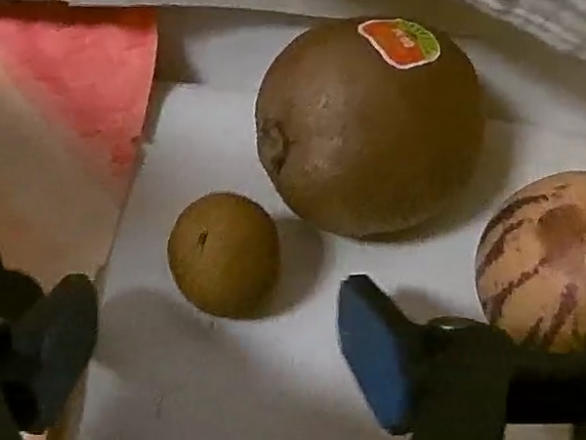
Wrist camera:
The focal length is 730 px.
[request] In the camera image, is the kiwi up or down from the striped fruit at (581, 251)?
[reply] up
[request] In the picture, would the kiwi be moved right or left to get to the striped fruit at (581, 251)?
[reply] right
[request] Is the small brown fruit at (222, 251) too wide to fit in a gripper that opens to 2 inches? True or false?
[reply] false
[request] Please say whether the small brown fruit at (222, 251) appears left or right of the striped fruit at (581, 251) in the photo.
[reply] left
